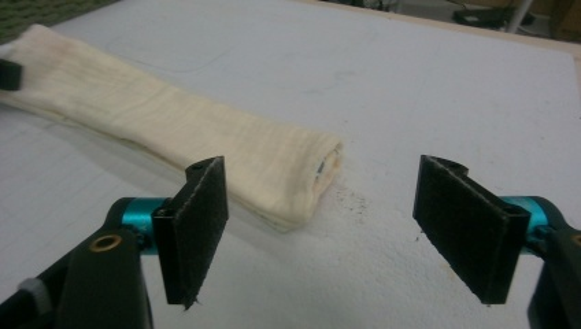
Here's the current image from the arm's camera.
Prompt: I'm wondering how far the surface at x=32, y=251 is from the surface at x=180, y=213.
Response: About 6.3 in

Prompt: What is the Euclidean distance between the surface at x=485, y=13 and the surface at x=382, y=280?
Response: About 90.4 in

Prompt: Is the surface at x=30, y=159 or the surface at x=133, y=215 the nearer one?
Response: The surface at x=133, y=215

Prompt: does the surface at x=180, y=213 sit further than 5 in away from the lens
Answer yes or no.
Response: No

